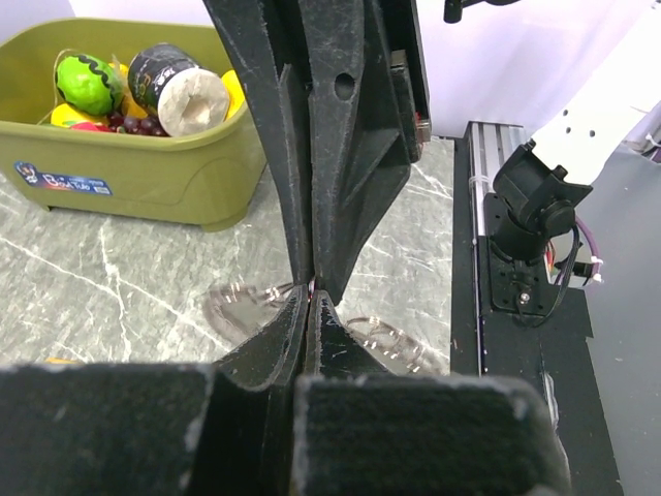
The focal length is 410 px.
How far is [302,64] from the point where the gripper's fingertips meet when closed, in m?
0.087

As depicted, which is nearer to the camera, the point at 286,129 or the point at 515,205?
the point at 286,129

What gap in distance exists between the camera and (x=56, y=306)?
0.482m

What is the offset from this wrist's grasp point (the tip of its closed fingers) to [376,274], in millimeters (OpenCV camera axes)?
(66, 12, 365)

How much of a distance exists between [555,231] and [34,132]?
0.571 m

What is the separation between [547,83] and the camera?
2.123ft

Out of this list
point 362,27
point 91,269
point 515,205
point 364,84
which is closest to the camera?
point 362,27

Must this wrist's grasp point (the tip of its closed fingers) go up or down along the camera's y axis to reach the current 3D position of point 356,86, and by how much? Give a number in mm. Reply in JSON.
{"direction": "up", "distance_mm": 72}

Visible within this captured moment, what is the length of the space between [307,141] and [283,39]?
0.036 metres

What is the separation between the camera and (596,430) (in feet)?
1.283

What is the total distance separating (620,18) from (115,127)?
0.745m

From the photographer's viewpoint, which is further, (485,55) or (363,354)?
(485,55)

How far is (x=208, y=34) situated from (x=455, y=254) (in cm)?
47.4

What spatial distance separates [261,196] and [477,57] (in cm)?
40.6

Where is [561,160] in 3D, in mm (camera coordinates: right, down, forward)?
(233, -90, 402)

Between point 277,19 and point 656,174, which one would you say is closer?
point 277,19

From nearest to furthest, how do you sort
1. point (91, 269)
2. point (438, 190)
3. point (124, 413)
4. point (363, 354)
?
point (124, 413) → point (363, 354) → point (91, 269) → point (438, 190)

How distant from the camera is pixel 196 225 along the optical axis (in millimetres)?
565

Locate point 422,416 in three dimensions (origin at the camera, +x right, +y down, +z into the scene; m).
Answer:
(0.007, 0.013, 0.031)

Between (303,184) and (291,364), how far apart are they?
8.4 centimetres

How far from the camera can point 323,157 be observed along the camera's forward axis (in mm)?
143

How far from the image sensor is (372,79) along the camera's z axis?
0.154 m

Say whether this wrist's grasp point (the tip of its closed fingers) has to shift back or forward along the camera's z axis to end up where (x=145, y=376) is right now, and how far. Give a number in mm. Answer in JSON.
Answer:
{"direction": "back", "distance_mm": 116}

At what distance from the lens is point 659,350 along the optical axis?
17.50 inches

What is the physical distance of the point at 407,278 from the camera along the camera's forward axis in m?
0.510

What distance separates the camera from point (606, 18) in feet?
1.862

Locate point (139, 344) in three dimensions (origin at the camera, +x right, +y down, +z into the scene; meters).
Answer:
(-0.213, 0.106, 0.453)
